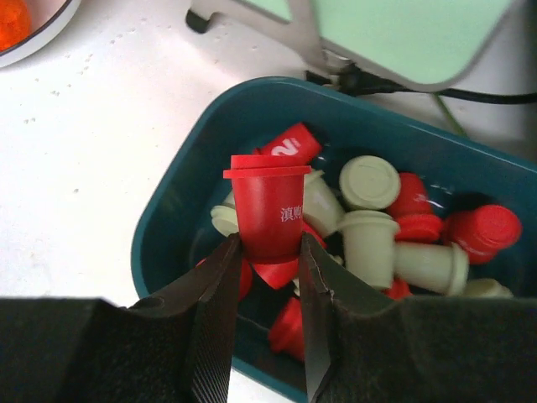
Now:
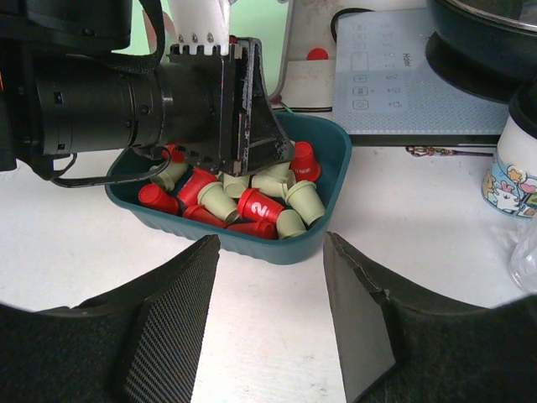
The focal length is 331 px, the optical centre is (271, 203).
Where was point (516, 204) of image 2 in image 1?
out of view
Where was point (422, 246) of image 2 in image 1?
out of view
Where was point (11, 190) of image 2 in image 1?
out of view
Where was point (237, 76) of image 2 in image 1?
out of view
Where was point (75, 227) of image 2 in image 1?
[71, 277]
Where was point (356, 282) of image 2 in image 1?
on the gripper
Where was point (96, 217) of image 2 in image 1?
[107, 262]
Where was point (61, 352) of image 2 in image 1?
on the gripper
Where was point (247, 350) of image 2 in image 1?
out of view
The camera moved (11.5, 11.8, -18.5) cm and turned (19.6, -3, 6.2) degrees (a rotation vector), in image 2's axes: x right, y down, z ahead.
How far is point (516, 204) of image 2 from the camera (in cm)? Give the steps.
Same point in image 1: out of view, so can't triangulate
Depth ~ 31.0 cm
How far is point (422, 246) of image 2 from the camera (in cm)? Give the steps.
Same point in image 1: out of view, so can't triangulate
Depth ~ 32.2 cm
